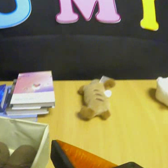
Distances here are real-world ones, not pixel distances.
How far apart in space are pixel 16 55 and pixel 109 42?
523 mm

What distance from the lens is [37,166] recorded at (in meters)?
0.24

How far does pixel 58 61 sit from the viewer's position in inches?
31.09

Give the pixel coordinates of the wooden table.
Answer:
[142, 134]

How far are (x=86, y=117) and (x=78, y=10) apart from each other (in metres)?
0.56

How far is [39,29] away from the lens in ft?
2.20

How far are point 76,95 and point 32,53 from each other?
1.124ft

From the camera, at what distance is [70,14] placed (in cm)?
66.1

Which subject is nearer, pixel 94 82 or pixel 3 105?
pixel 3 105

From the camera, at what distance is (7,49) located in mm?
688

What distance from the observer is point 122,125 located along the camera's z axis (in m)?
0.53

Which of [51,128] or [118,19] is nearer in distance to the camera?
[51,128]

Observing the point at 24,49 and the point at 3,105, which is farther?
the point at 24,49

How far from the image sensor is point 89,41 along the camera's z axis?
0.76 m

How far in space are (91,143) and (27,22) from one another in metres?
0.67

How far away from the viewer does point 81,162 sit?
106 mm

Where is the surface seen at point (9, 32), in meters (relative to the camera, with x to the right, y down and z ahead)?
(-0.356, -0.311, 0.640)

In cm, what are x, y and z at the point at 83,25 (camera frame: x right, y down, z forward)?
(2.2, -33.3, 70.7)
